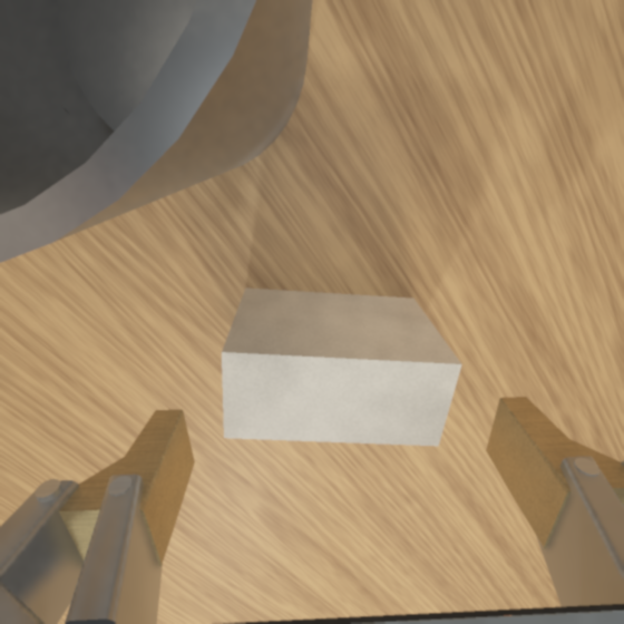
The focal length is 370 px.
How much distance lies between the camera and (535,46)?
0.364 ft

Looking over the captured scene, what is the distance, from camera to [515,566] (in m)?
0.22

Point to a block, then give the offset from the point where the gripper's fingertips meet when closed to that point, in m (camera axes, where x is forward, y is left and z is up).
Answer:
[335, 370], offset (-0.008, 0.002, 0.019)

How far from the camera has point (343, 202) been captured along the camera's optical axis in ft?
0.42

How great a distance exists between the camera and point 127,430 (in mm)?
167

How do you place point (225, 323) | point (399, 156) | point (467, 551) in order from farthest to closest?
point (467, 551) > point (225, 323) > point (399, 156)

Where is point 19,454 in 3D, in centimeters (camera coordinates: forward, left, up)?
(17.1, 13.5, -6.5)

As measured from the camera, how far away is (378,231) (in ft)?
0.43

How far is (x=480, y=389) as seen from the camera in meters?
0.16

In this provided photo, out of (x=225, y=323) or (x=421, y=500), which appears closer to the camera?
(x=225, y=323)

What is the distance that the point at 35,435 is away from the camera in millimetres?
166

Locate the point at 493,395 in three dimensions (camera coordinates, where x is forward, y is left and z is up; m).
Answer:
(0.165, -0.080, -0.037)

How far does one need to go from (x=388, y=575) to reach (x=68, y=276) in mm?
229

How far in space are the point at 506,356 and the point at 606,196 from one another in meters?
0.07

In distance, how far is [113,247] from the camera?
13.2cm

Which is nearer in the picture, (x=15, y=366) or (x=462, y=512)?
(x=15, y=366)

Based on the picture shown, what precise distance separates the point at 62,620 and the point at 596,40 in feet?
1.24

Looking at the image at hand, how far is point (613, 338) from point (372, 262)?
108mm
